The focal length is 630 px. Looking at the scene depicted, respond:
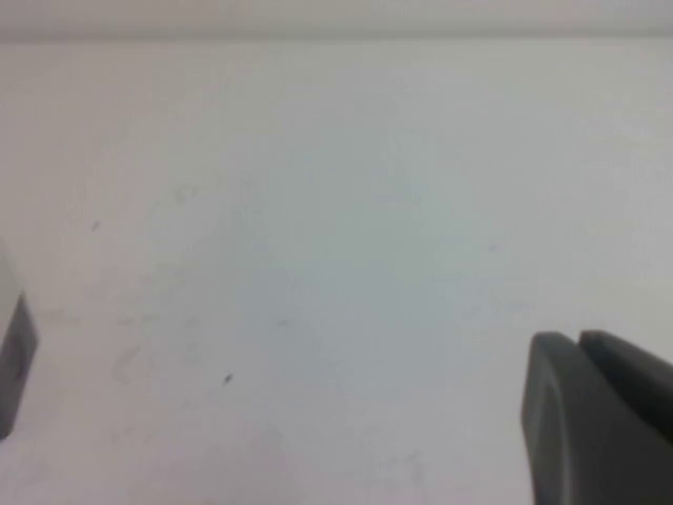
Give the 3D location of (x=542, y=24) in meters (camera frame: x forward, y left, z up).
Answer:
(0.676, -0.226, 0.248)

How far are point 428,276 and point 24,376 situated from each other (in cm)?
22.4

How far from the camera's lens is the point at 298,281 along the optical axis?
0.38m

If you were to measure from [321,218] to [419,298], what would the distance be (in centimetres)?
10.0

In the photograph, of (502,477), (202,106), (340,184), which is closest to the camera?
(502,477)

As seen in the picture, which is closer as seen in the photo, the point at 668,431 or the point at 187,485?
the point at 668,431

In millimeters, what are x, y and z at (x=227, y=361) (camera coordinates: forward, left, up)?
(331, 52, -53)

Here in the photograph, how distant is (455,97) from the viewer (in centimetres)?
56.5

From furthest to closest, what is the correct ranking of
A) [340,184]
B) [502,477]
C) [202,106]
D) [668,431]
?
1. [202,106]
2. [340,184]
3. [502,477]
4. [668,431]

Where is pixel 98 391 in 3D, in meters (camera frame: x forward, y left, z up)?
(0.319, 0.115, -0.066)

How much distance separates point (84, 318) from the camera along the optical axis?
0.36 m

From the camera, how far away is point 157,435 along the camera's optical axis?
0.976 feet

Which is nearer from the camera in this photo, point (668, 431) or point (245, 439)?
point (668, 431)

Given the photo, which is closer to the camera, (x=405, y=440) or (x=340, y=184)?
(x=405, y=440)

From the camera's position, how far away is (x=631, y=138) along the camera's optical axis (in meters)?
0.50

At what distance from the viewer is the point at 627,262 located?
15.04 inches

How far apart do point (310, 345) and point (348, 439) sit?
0.06 metres

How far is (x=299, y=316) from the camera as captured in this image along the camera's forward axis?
35.5cm

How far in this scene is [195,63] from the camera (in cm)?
63.4

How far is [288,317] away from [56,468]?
0.444 ft

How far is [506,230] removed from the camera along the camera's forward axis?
41.0 cm

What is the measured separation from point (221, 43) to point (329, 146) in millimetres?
249

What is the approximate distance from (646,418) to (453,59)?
0.61 m
